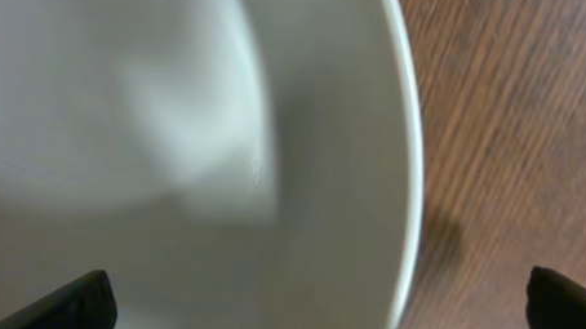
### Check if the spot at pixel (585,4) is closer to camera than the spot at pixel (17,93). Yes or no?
yes

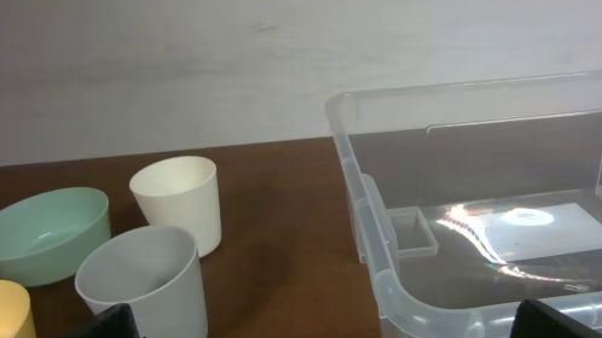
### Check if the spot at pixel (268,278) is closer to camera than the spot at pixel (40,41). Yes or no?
yes

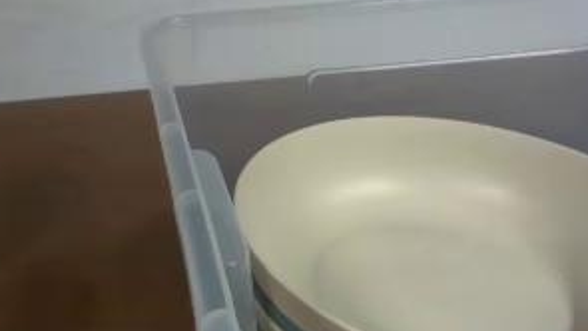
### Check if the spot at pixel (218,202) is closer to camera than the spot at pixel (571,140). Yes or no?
yes

